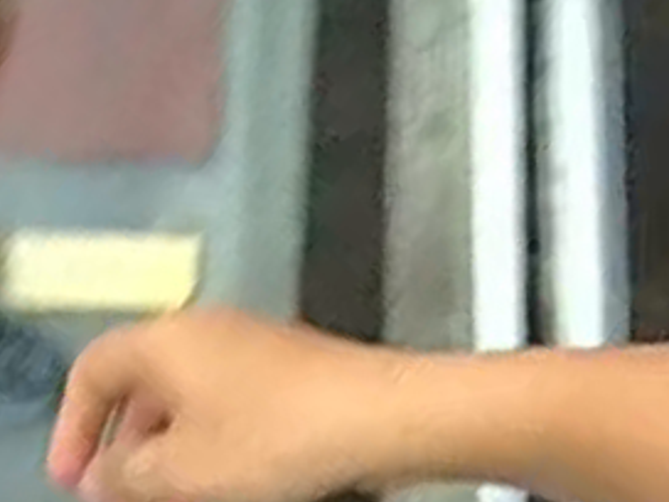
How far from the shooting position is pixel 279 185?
68.7cm

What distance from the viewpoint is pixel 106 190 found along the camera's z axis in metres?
0.691

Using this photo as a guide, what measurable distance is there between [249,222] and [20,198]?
0.341 ft

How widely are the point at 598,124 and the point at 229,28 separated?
6.96 inches

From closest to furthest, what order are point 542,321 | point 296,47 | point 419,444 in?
point 419,444, point 542,321, point 296,47

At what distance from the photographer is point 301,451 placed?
1.527ft

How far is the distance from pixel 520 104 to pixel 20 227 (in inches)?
8.98

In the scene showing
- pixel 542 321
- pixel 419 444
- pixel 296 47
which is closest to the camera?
pixel 419 444

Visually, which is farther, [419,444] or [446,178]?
[446,178]

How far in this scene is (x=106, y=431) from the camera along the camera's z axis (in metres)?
0.537

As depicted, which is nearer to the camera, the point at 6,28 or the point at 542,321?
the point at 542,321

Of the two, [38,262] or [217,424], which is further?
[38,262]

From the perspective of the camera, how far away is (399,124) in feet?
2.330

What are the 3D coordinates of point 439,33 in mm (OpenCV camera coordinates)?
(50, -104, 730)

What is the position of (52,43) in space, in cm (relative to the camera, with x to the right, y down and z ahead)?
(-13.2, -9.8, 71.3)

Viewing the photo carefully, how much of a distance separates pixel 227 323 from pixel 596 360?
0.130 m

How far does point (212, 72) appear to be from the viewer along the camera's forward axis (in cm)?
70.6

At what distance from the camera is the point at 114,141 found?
70.1 cm

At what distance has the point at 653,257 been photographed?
1537 mm

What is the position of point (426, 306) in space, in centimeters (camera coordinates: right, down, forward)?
(4.0, 2.4, 66.0)

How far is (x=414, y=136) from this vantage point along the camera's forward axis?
2.302 ft

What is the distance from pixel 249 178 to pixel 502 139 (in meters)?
0.116
